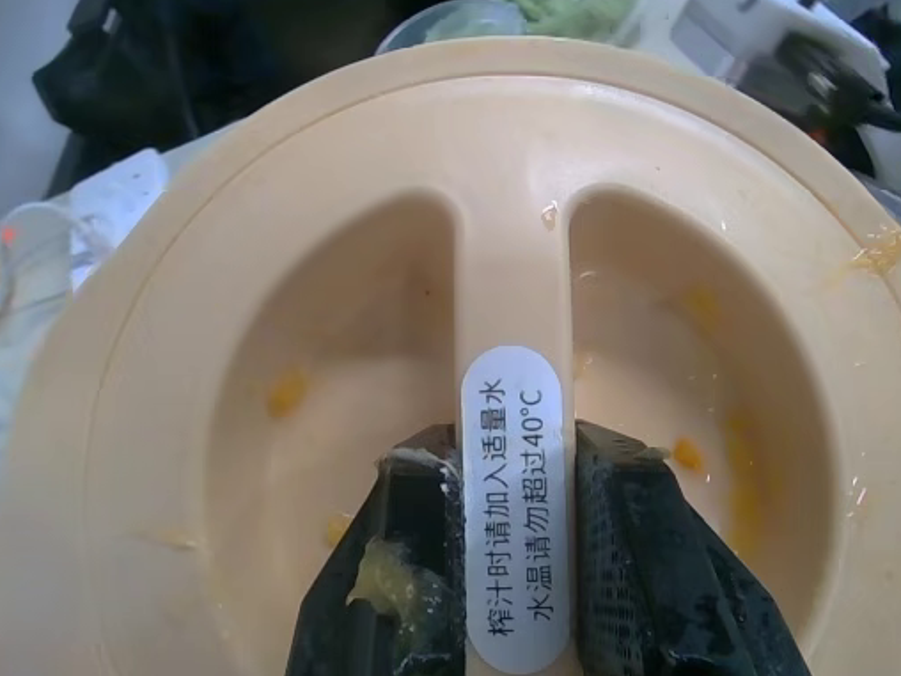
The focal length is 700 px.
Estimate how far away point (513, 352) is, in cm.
9.6
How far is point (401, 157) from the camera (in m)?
0.111
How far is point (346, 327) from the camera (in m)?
0.120
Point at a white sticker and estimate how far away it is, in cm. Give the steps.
Location: (518, 618)
Edges: (510, 346), (520, 672)
Span in the image = √((520 − 510)² + (672 − 346)²) = 326 px
Actual span ≈ 4.2 cm
Distance = focal length × actual span / span in the image = 700 × 4.2 / 326 = 9.0 cm
